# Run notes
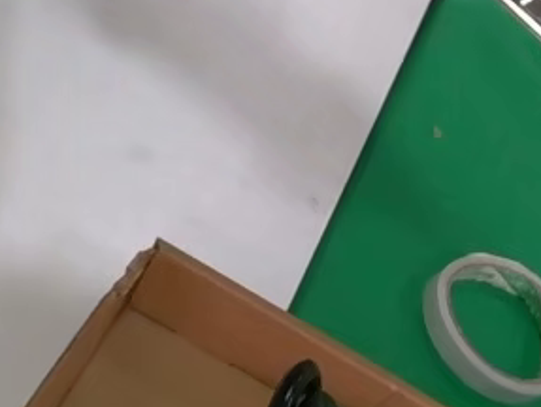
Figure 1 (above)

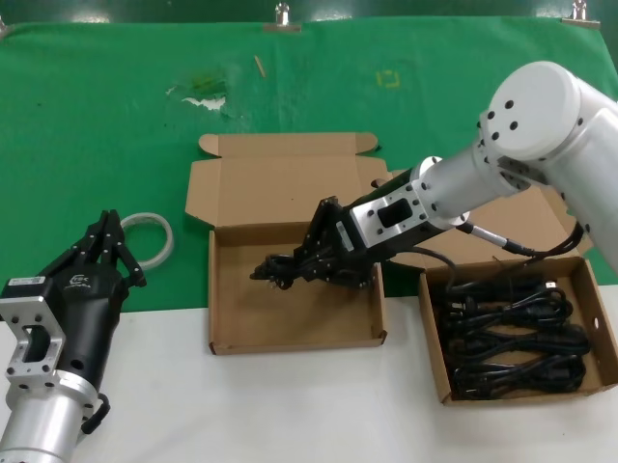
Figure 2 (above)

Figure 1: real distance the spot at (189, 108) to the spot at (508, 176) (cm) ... 22.7
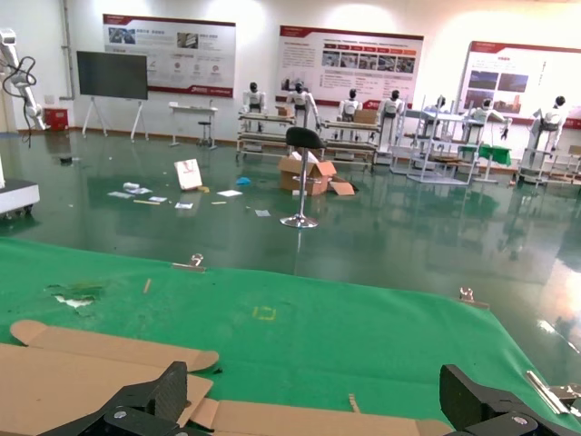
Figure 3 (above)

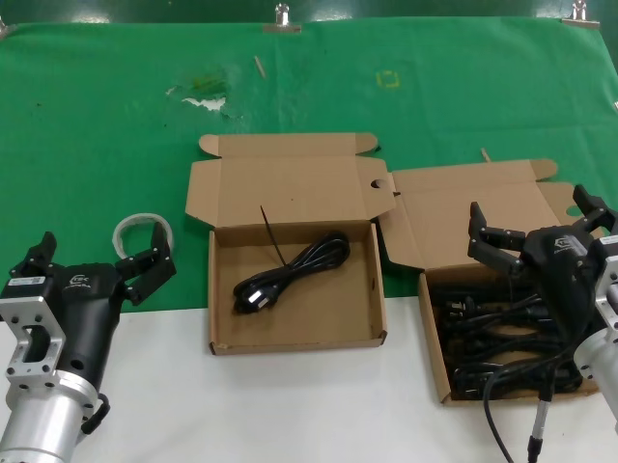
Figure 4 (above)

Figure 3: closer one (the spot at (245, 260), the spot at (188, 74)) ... spot at (245, 260)
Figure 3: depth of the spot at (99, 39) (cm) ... 588.9
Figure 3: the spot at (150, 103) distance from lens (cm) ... 609.5
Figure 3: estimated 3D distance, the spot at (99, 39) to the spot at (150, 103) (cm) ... 129.2
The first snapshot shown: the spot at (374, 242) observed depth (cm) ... 43.3
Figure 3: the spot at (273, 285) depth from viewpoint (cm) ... 72.5
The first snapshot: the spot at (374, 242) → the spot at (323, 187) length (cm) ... 4.4
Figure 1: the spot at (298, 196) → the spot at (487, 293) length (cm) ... 13.1
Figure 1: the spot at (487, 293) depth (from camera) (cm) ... 45.1
